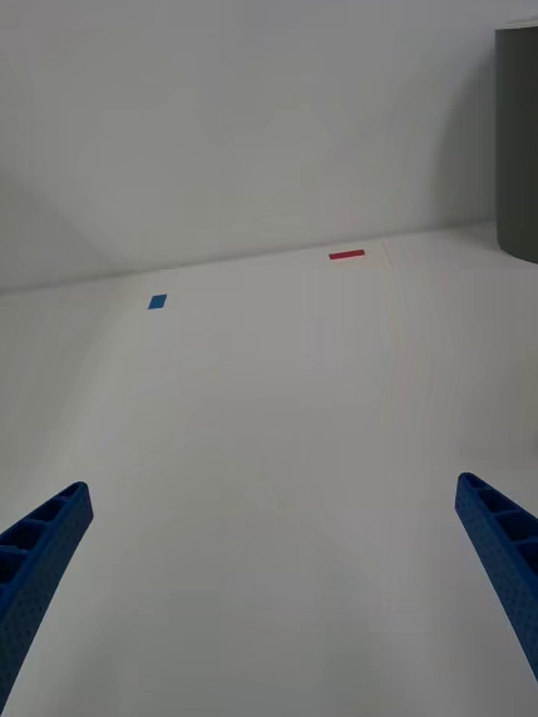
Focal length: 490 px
Which is the more faraway one, the surface at 316,354 or the surface at 107,267? surface at 107,267
the depth at the surface at 440,360, in cm? Leave out the unit. 41.4
what is distance of the surface at 100,117 to the camera
Answer in cm. Leave out the unit. 57.0
Give me the range from the camera to the surface at 423,266. Answer in cm. Leave out the unit. 57.4
